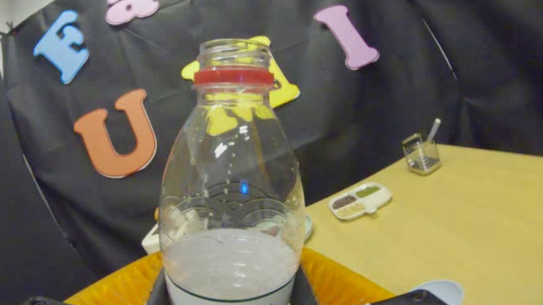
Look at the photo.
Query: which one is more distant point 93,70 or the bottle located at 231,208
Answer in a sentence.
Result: Between point 93,70 and the bottle located at 231,208, the one lying at greater depth is point 93,70.
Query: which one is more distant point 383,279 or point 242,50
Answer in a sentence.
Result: Between point 383,279 and point 242,50, the one lying at greater depth is point 383,279.
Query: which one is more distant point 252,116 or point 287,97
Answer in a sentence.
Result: Between point 252,116 and point 287,97, the one lying at greater depth is point 287,97.
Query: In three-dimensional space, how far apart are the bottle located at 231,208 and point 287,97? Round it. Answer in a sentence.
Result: Taking depth into account, the bottle located at 231,208 and point 287,97 are 85 cm apart.
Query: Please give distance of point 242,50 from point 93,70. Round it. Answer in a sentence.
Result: Between point 242,50 and point 93,70, the distance is 103 cm.
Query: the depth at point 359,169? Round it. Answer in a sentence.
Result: Relative to the camera, point 359,169 sits at a depth of 94 cm.
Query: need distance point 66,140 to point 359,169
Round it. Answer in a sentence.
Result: A string stretched from point 66,140 to point 359,169 would measure 109 cm.
